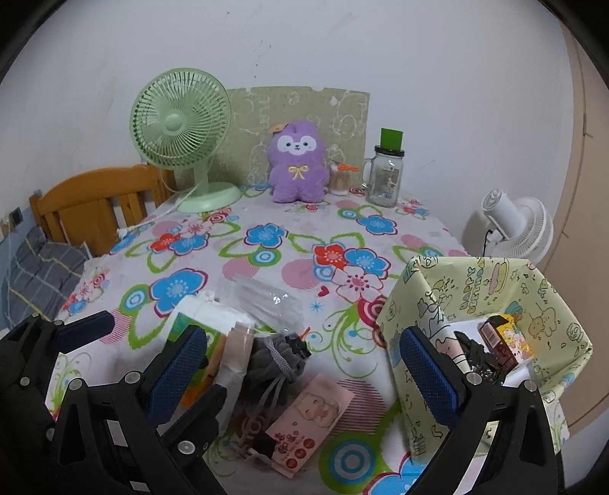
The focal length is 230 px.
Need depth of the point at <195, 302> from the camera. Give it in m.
0.231 m
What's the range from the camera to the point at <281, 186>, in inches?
20.0 in
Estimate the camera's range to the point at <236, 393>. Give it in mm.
154 mm
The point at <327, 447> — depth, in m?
0.141 m
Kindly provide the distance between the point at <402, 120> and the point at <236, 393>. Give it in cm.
70.4 cm
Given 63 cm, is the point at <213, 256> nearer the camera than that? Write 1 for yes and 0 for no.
1
